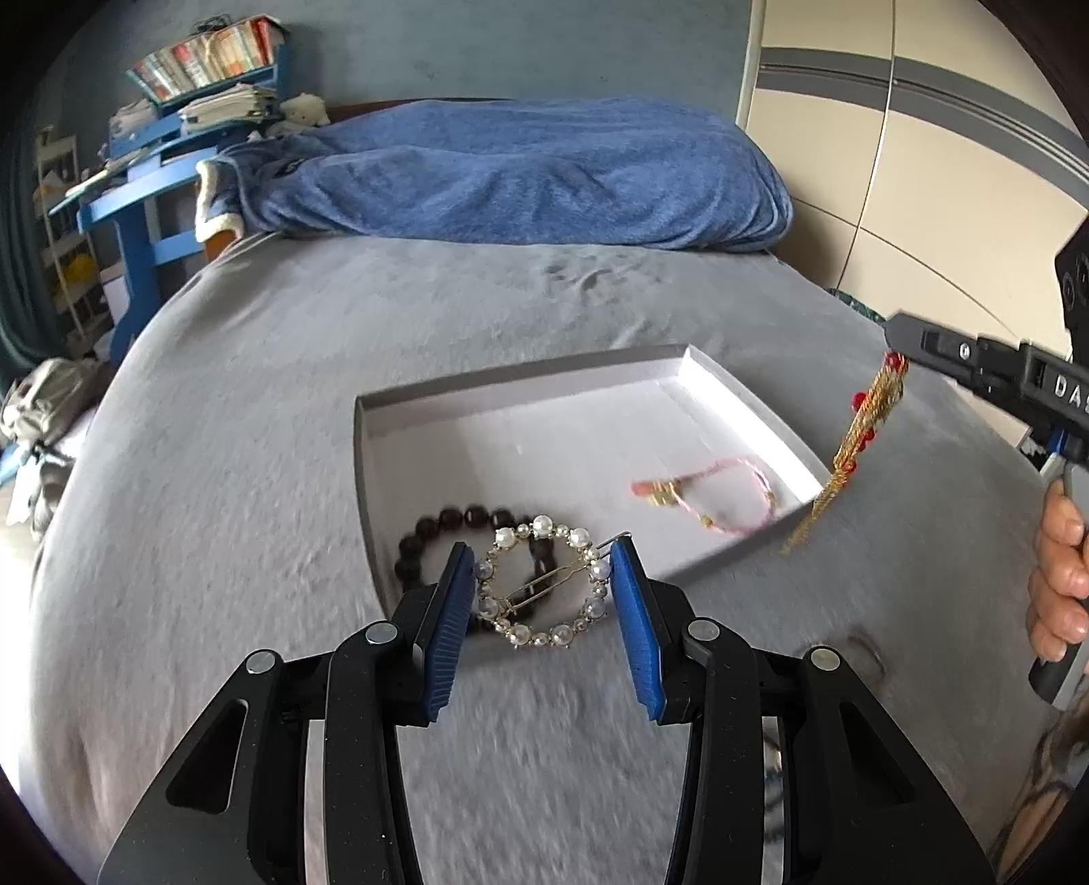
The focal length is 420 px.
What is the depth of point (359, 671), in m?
0.063
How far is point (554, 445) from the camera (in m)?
0.296
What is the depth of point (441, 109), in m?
0.773
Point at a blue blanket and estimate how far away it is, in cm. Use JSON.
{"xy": [580, 170], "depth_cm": 76.3}
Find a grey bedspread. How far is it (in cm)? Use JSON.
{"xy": [202, 539], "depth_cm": 19.7}
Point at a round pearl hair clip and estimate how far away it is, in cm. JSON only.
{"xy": [497, 610], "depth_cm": 11.7}
